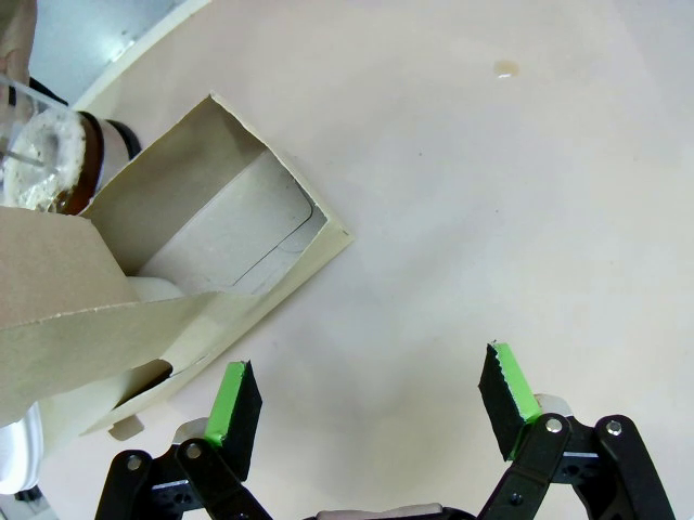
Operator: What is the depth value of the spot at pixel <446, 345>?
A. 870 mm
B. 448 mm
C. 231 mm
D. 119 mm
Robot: C
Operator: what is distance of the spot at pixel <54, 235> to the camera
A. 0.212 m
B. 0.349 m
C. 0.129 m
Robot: C
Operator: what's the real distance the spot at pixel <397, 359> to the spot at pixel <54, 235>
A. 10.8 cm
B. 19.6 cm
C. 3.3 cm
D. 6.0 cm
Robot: B
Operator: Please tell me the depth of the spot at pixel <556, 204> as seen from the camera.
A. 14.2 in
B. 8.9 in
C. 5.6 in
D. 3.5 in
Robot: B
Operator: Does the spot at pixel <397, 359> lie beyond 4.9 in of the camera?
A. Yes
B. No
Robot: A
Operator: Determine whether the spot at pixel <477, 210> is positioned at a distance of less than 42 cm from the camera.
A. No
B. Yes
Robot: B
